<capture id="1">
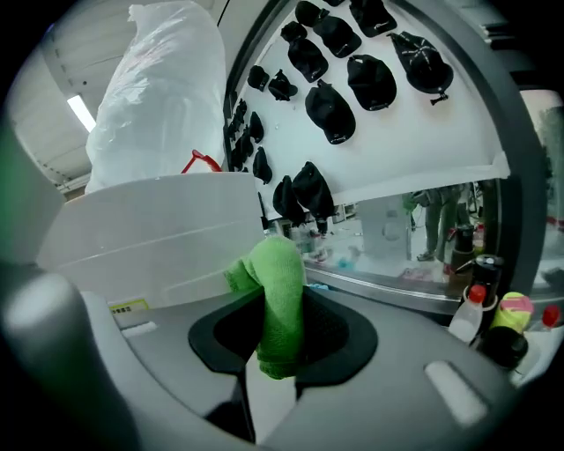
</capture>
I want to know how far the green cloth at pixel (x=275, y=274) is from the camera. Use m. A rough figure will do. Around 0.09m
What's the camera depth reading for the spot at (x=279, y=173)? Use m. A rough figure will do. Around 0.78m
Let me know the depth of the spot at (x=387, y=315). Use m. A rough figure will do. Around 0.31m
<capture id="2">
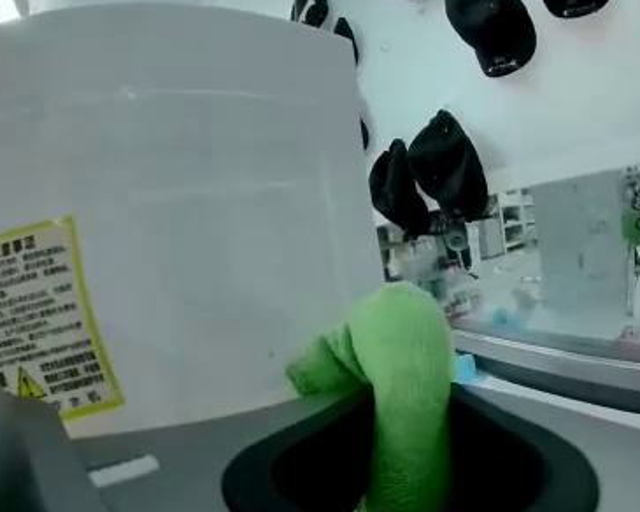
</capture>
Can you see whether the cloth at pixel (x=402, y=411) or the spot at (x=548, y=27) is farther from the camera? The spot at (x=548, y=27)
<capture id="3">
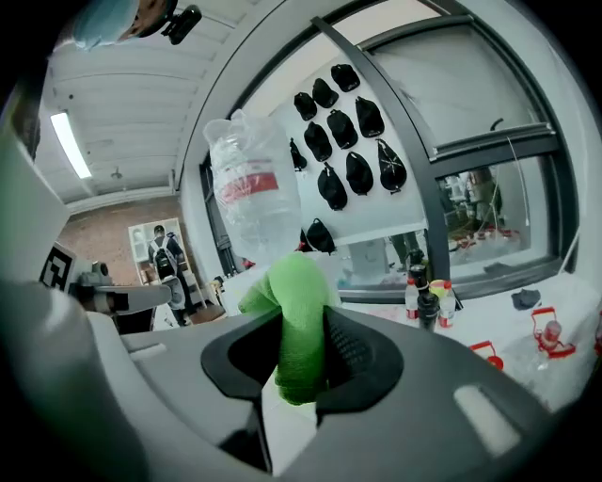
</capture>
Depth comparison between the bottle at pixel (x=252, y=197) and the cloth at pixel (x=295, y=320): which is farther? The bottle
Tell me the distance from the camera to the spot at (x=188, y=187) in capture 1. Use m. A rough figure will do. Around 0.10m
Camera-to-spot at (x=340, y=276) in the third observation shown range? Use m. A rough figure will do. Around 1.09m
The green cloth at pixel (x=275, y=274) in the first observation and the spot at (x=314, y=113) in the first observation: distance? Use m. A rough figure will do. Around 0.52m
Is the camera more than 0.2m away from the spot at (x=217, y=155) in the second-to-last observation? No
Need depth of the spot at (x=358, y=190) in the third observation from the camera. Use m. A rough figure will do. Around 0.72m
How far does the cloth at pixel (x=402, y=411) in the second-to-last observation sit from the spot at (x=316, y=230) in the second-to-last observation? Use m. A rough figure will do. Around 0.08m
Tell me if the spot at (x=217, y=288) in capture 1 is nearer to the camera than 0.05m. No
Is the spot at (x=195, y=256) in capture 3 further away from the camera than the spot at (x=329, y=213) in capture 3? Yes
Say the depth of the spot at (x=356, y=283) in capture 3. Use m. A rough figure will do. Around 1.00m
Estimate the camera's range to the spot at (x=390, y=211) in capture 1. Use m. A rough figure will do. Around 0.40m
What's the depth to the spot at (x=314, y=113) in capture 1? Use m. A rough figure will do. Around 0.38m
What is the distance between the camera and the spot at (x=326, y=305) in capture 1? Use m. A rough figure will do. Around 0.07m
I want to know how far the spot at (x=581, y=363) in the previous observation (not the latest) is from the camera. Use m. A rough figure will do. Around 0.29m
